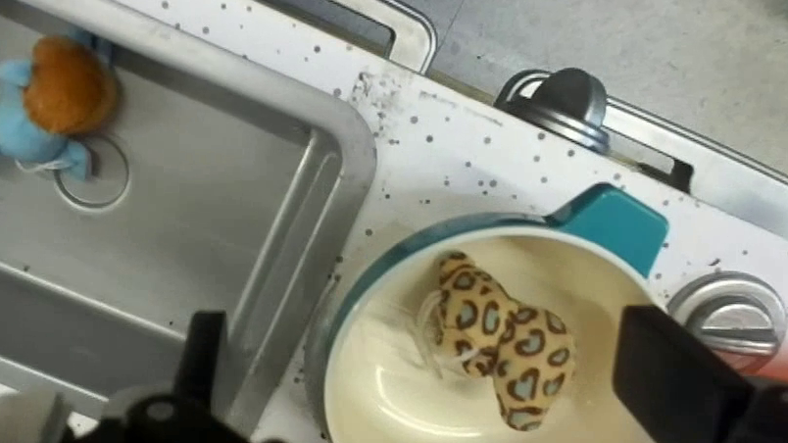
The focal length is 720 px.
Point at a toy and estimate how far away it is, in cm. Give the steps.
Location: (58, 85)
Endpoints: (25, 169), (40, 39)
Apparent size = √((40 - 25)² + (169 - 39)²) = 131 px
Real size ≈ 6.3 cm
Depth = focal length × real size / apparent size = 720 × 6.3 / 131 = 34.6 cm
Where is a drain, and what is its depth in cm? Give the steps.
Location: (93, 193)
Endpoints: (70, 202), (121, 150)
Apparent size = √((121 - 70)² + (202 - 150)²) = 73 px
Real size ≈ 4.0 cm
Depth = focal length × real size / apparent size = 720 × 4.0 / 73 = 39.5 cm
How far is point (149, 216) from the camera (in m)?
0.388
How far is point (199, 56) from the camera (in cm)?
29.1
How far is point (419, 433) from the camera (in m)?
0.309
